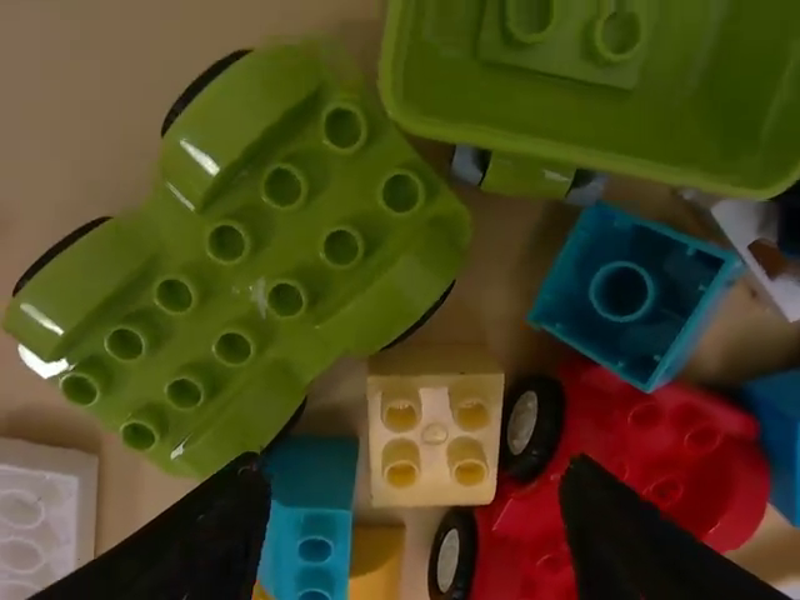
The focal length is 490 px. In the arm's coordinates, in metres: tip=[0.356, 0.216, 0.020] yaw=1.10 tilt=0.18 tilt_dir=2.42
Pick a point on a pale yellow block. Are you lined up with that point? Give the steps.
Pale yellow block: pixel (434, 396)
Spot straight below the gripper: (408, 424)
Offset right in the picture ≈ 0.006 m
Offset up in the picture ≈ 0.006 m
Picture right, in the arm's axes = (cos(yaw), sin(yaw)) = (cos(1.10), sin(1.10)) = (0.454, 0.891)
Picture up, in the arm's axes = (-sin(yaw), cos(yaw)) = (-0.891, 0.454)
Move = offset right * picture right + offset up * picture up = 0.006 * (0.454, 0.891) + 0.006 * (-0.891, 0.454) = (-0.003, 0.008) m
New position = tip + move = (0.356, 0.216) + (-0.003, 0.008) = (0.353, 0.224) m
Length of the move = sqrt((-0.003)^2 + 0.008^2) = 0.009 m
Lined up (within 0.02 m)? 0.009 < 0.02, so yes
